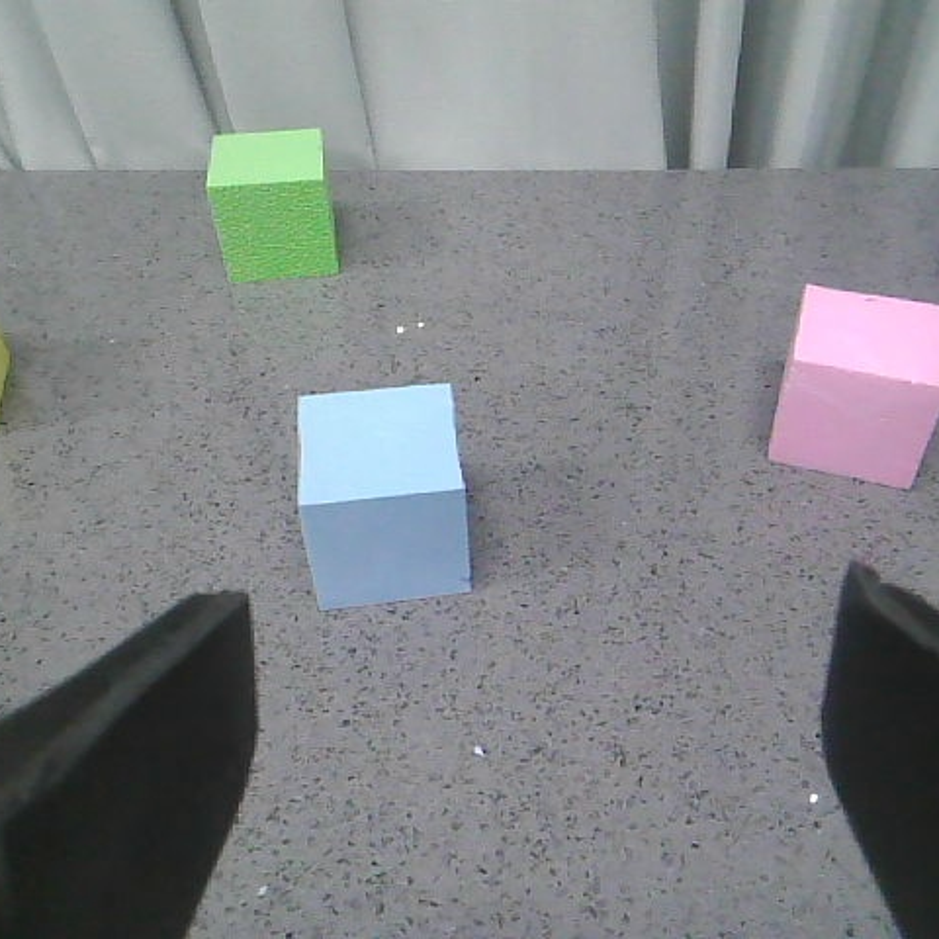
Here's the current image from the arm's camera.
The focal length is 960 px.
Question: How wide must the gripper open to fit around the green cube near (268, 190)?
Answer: Around 6.1 centimeters, I'd say.

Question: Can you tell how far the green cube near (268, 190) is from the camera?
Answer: Its depth is about 51.1 centimeters.

